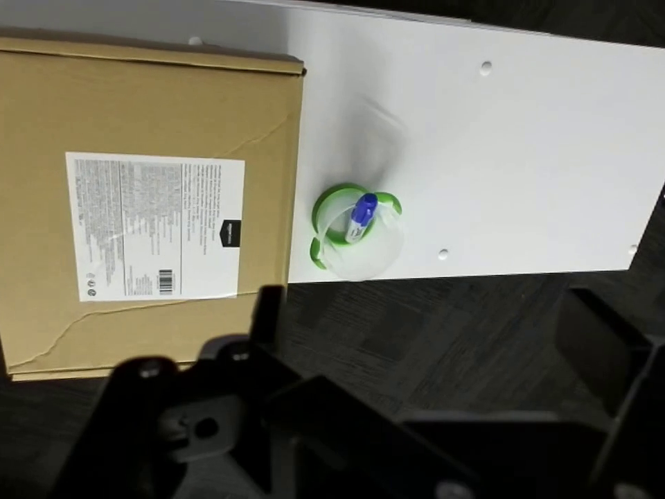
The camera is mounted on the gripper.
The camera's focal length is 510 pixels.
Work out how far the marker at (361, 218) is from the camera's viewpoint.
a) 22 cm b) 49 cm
b
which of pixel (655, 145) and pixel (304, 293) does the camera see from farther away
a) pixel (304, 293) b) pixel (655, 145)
a
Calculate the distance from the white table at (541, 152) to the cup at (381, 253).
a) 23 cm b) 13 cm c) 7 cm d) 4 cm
a
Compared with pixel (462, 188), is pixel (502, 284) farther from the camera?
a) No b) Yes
b
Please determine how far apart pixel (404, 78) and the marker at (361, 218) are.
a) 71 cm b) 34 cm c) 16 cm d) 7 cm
c
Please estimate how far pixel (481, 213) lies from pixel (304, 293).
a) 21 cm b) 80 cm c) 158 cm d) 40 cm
b
